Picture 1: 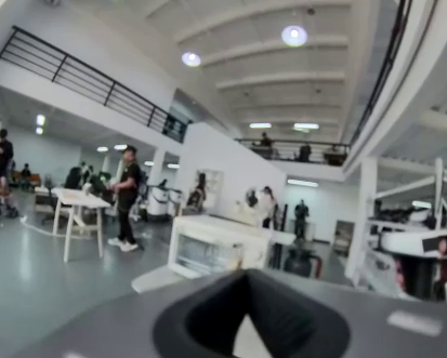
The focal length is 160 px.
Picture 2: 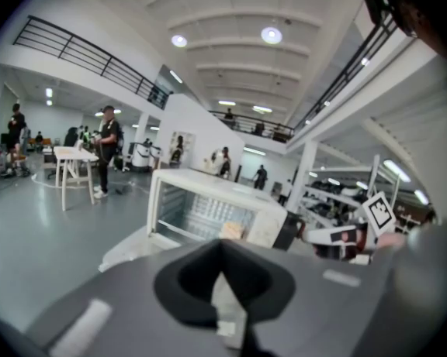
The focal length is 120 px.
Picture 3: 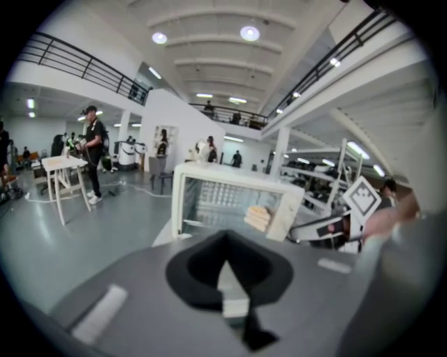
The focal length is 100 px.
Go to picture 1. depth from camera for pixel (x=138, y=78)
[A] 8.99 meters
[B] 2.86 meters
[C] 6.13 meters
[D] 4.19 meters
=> D
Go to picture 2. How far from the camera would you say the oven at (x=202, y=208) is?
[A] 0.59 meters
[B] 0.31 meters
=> A
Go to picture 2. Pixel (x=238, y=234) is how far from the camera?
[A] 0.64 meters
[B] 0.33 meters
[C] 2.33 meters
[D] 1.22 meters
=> B
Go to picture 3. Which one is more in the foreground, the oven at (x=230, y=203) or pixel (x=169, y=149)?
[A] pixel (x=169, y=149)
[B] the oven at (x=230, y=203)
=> B
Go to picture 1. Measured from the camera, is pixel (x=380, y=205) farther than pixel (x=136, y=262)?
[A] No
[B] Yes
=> B
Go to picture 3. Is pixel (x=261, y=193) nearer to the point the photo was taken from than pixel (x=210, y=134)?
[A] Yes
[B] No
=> A
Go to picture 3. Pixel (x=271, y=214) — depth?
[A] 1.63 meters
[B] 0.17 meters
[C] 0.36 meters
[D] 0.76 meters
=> C
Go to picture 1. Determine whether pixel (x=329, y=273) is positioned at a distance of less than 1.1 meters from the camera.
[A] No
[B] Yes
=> A
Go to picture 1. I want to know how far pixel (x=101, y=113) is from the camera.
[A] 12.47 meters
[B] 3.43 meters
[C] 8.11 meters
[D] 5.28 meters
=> B
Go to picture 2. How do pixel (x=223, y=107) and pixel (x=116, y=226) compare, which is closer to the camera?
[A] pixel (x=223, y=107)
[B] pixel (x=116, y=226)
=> B
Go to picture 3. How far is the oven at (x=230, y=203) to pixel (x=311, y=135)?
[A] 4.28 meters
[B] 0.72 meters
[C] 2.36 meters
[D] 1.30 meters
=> A
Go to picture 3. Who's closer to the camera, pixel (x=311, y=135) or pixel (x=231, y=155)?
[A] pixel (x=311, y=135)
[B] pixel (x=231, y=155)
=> A
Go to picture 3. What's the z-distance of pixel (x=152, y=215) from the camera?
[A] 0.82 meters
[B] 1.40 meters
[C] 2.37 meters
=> B
